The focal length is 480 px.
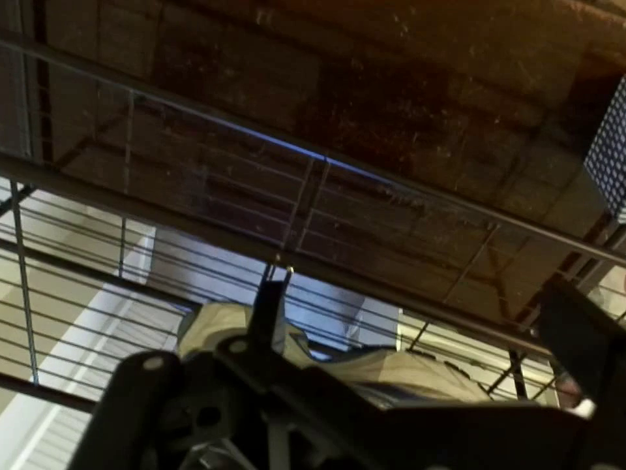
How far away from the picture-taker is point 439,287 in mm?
789

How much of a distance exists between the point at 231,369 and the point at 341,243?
66.6cm

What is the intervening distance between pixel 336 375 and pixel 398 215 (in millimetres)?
390

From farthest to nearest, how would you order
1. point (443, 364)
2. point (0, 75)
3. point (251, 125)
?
point (0, 75), point (251, 125), point (443, 364)

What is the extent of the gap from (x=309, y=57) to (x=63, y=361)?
1329 millimetres

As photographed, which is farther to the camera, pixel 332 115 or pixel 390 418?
pixel 332 115

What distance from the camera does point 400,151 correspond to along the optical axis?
0.638m

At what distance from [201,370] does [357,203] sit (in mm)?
615

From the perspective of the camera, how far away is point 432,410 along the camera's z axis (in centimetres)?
9.5

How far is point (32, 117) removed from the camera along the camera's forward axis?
2.437ft

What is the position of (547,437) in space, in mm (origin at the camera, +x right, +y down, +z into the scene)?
(43, 37, 86)

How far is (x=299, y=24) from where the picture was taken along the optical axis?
0.560 m

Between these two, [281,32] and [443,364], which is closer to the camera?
[443,364]

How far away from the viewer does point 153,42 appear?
0.611 metres

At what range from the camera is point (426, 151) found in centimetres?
63.1

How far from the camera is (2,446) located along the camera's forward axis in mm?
1285

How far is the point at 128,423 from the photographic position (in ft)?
0.295

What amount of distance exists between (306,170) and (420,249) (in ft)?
0.719

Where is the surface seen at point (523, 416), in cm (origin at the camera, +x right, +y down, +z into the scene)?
(4.1, 3.5, 9.2)

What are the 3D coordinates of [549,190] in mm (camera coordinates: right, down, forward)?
(316, -60, 633)

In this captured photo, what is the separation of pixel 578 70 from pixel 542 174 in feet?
0.446

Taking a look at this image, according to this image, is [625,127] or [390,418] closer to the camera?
[390,418]

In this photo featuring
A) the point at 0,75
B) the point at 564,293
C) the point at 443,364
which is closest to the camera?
the point at 564,293
